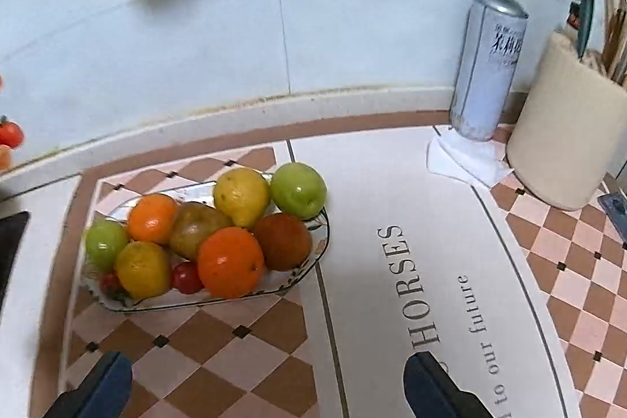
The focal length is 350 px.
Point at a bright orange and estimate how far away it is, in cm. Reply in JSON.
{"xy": [152, 217], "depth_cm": 35.9}
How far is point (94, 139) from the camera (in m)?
0.484
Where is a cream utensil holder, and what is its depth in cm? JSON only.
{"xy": [544, 157], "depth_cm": 33.6}
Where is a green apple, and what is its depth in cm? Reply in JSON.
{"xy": [298, 188], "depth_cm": 33.7}
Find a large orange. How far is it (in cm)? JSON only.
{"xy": [232, 266], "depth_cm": 29.2}
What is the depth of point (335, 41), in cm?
40.2
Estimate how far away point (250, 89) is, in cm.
45.7
